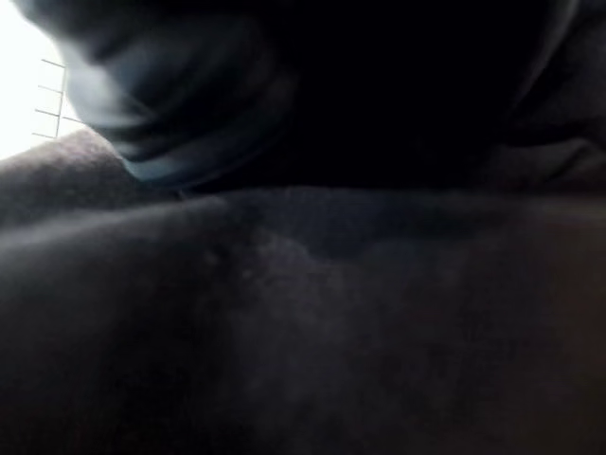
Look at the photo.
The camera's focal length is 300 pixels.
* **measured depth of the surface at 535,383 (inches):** 2
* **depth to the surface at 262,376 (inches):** 2
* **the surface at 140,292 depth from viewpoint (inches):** 2
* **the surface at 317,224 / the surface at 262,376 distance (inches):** 1
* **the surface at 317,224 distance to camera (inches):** 2
